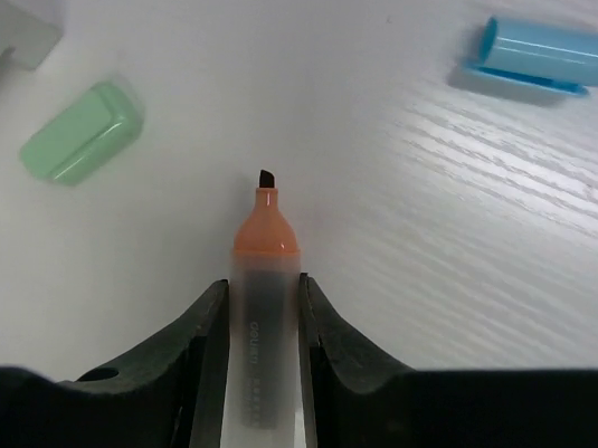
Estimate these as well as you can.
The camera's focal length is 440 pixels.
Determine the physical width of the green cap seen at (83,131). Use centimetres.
2.4 centimetres.
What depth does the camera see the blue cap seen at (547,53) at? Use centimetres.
13.4 centimetres.
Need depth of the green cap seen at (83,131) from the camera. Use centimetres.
16.1 centimetres.
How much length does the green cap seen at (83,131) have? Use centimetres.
4.7 centimetres.
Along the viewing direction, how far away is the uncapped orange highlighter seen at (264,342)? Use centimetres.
14.4 centimetres.
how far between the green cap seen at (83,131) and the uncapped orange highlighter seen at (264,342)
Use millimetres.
100 millimetres.
